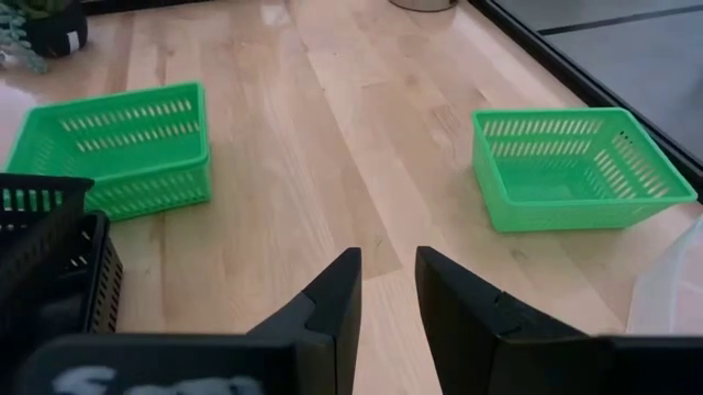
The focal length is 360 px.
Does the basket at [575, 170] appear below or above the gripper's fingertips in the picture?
above
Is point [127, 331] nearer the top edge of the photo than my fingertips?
no
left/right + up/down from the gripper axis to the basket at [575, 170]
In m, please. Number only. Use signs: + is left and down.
[-0.213, 0.042]
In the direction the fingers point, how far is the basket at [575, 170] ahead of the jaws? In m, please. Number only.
0.248
